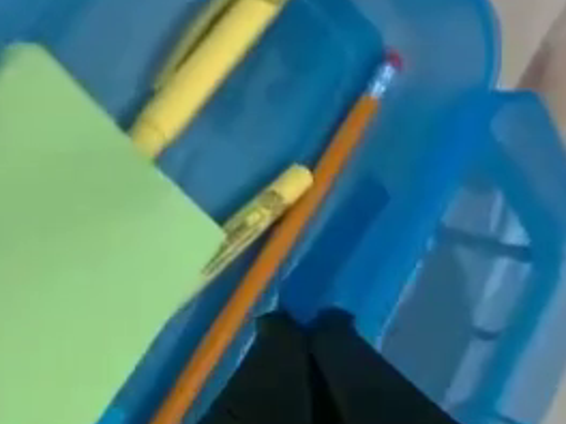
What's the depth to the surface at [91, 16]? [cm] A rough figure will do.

Approx. 18 cm.

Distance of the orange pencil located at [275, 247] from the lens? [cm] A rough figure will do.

Approx. 22 cm.

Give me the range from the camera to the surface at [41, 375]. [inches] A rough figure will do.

Approx. 6 in.

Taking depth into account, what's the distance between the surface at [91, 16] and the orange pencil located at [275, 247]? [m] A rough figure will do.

Approx. 0.09 m.

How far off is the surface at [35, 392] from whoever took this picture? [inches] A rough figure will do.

Approx. 6 in.

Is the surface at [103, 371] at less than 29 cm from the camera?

Yes.

